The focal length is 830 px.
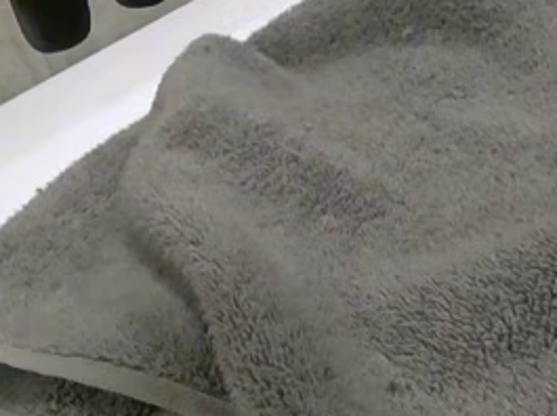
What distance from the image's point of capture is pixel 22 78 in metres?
0.672

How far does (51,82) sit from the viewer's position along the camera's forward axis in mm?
665

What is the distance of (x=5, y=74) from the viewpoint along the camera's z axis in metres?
0.664

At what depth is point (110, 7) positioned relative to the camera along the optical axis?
70.4 centimetres

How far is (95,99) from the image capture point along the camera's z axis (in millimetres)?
574

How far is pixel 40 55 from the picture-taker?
67.7cm
